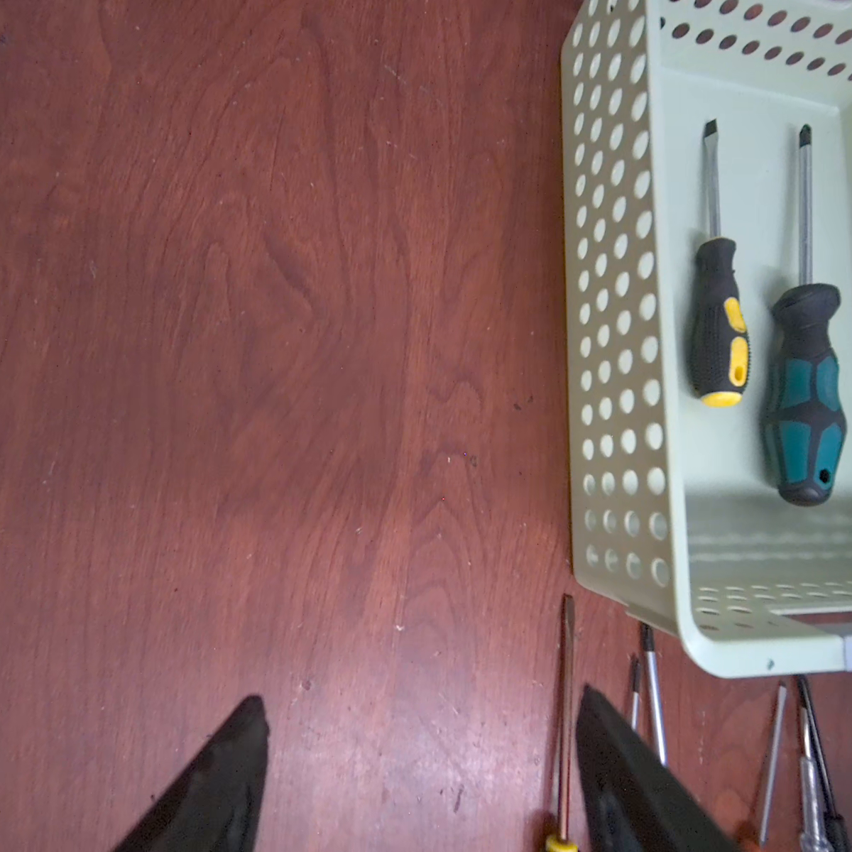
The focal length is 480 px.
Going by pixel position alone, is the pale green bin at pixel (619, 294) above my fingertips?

Yep.

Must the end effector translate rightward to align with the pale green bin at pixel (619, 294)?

Yep

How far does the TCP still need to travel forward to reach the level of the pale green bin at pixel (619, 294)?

The fingertips would draw level with the pale green bin at pixel (619, 294) after a forward move of 13.5cm.

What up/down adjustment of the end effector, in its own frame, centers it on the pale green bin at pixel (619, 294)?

The gripper's vertical error to the pale green bin at pixel (619, 294), expressed in its own frame, is 4.9cm up.

